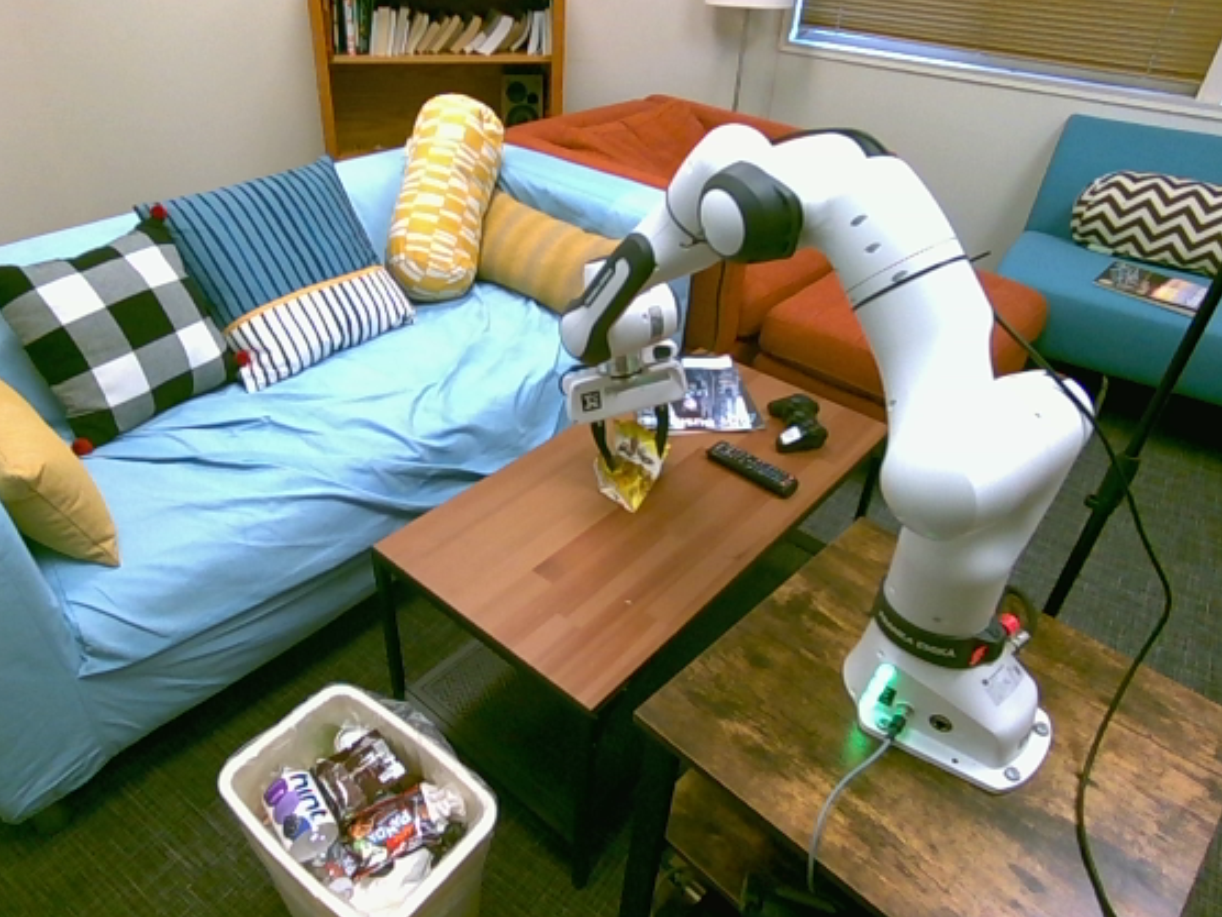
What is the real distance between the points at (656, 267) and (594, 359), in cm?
19.1
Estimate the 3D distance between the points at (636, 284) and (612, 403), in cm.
32.9
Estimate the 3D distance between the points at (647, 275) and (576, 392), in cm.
33.0
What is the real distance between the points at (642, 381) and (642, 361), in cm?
4.8
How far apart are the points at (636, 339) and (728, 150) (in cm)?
34.2
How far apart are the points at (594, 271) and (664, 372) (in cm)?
21.0
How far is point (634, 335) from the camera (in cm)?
122.8
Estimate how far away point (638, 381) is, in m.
1.394
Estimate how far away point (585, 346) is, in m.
1.212
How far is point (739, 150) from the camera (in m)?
0.943
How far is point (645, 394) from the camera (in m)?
1.402
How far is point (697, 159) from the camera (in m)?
0.983
